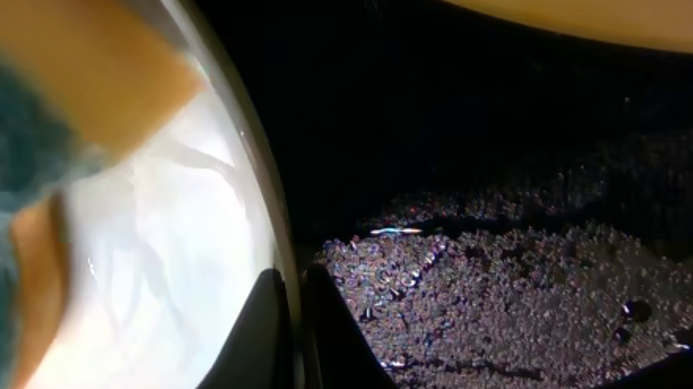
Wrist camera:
<question>Based on this wrist cam shot, is the large round black tray at (537, 296) left of where the TCP is now?</question>
<answer>no</answer>
<question>The large round black tray at (537, 296) — depth?</question>
<answer>97 mm</answer>
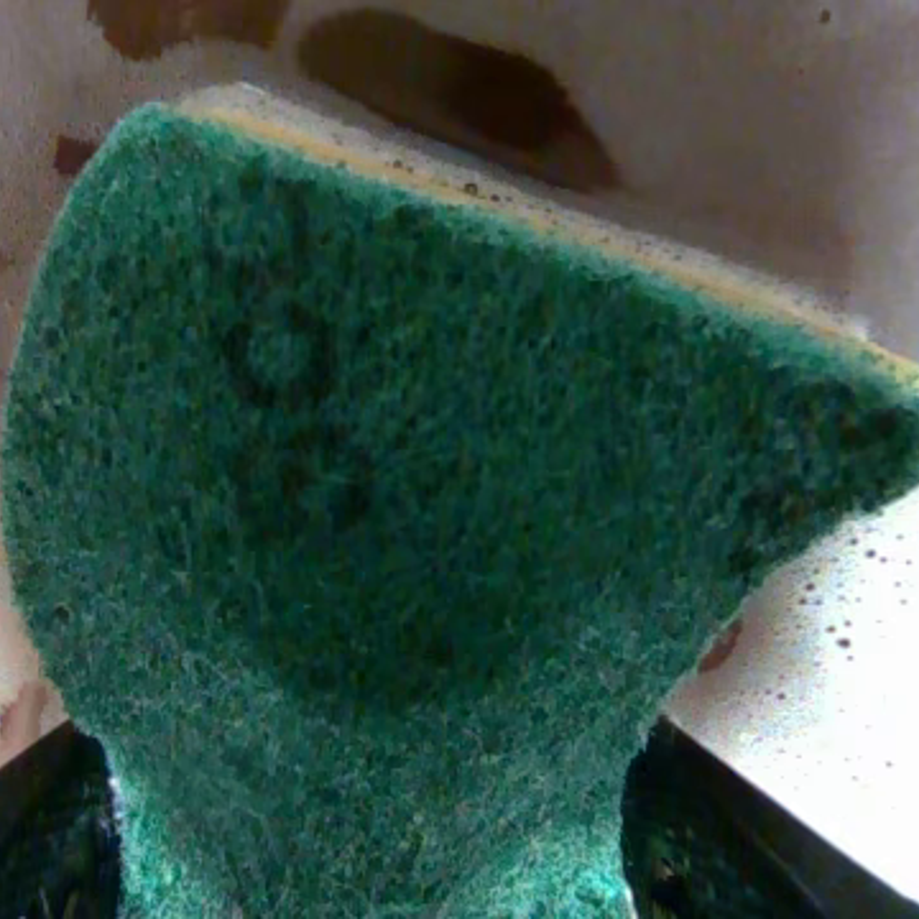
<question>The sponge at (391, 437) — depth?</question>
<answer>65 mm</answer>
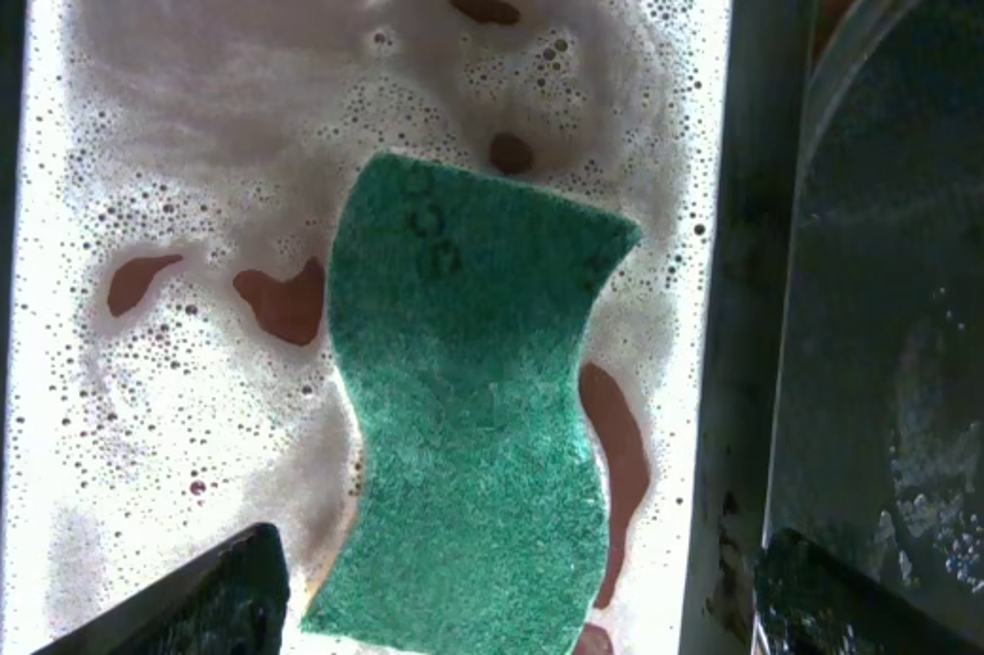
<question>The green sponge at (472, 436) — depth?</question>
<answer>144 mm</answer>
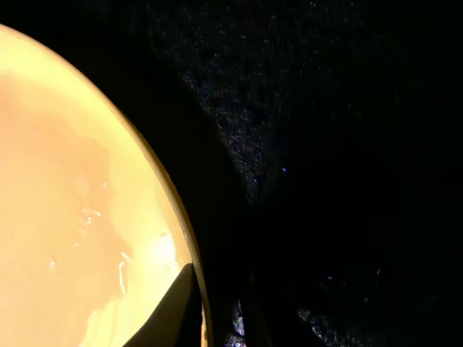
<question>The yellow plate at (22, 193) — depth?</question>
<answer>122 mm</answer>
